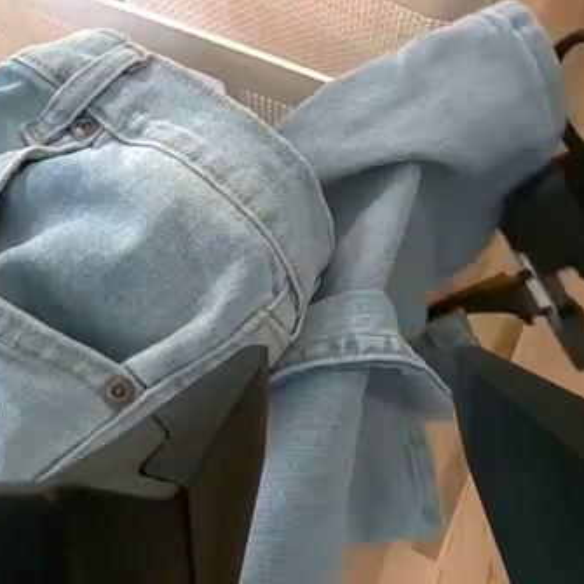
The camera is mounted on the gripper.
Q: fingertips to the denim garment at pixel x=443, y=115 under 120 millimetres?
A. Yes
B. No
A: B.
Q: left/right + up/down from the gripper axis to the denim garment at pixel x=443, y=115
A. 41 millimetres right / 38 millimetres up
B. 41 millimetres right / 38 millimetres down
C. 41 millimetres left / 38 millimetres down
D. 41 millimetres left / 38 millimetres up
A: A.
